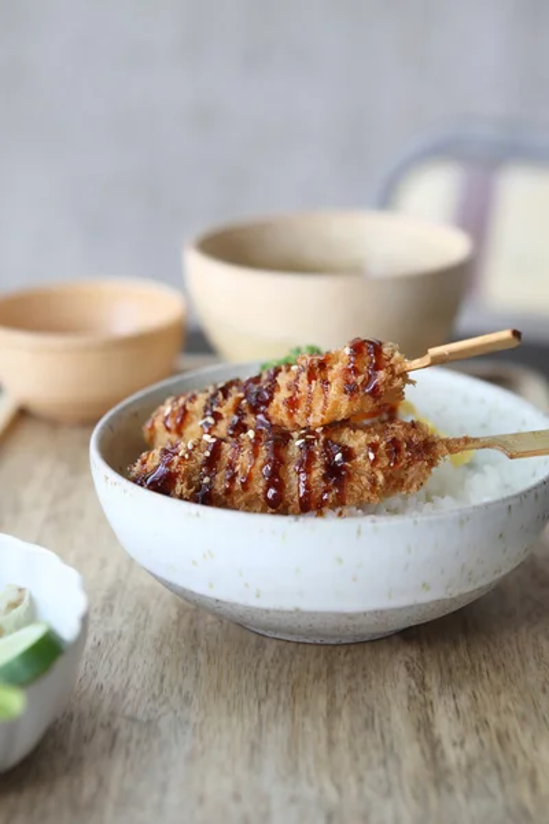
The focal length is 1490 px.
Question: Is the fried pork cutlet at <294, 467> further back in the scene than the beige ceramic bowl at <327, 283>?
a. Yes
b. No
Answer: b

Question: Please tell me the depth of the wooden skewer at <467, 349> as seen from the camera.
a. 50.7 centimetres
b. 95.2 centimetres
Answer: a

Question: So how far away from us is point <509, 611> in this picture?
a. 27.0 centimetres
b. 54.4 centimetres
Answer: b

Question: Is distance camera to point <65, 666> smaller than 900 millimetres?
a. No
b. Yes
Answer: b

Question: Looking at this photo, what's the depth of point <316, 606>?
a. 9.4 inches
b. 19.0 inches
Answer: b

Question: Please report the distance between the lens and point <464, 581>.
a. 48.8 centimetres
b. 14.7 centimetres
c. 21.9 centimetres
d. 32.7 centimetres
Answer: a

